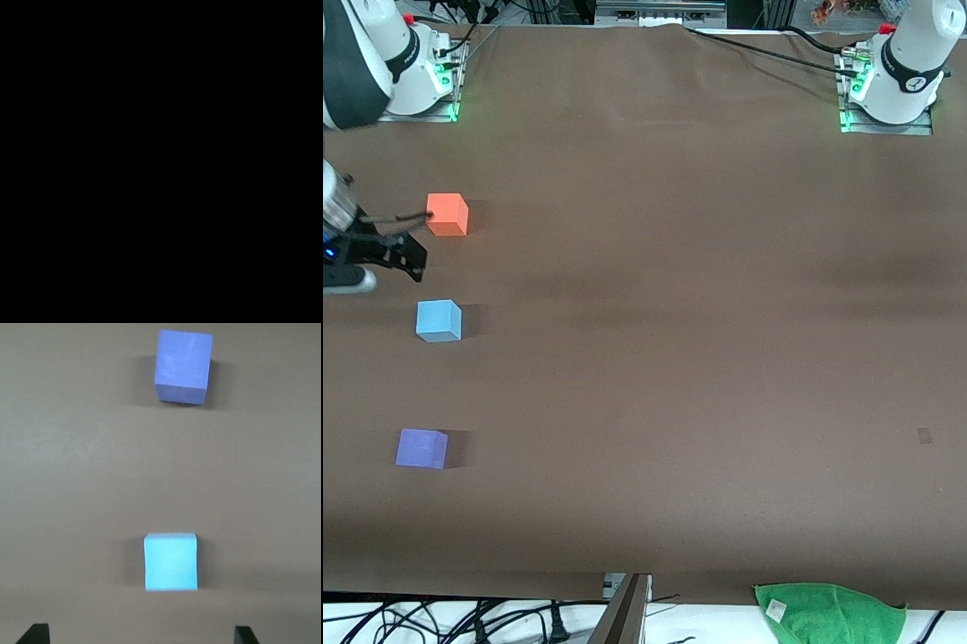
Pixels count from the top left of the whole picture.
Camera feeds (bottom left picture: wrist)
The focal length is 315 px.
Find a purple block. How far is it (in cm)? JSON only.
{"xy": [184, 367], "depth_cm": 35.0}
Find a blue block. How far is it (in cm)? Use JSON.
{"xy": [171, 561], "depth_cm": 36.2}
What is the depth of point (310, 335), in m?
0.398
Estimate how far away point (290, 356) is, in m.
0.400
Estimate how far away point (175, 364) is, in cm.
34.9
